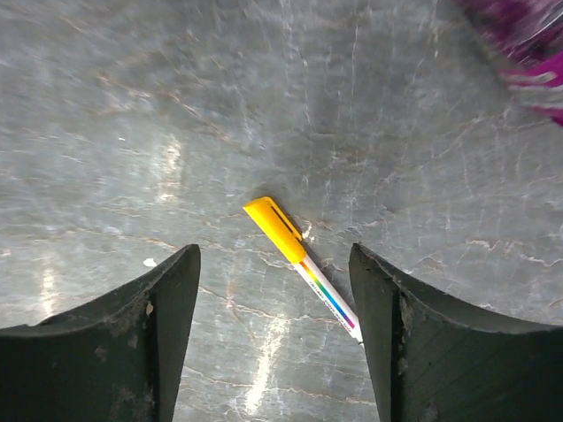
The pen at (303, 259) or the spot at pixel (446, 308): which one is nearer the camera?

spot at pixel (446, 308)

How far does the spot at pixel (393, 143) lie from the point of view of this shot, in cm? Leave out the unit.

17.5

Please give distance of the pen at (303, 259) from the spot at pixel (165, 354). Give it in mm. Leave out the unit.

106

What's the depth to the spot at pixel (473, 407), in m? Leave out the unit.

0.062

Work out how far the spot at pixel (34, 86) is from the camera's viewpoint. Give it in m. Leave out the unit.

0.180

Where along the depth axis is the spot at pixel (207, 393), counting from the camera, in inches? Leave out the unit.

10.2

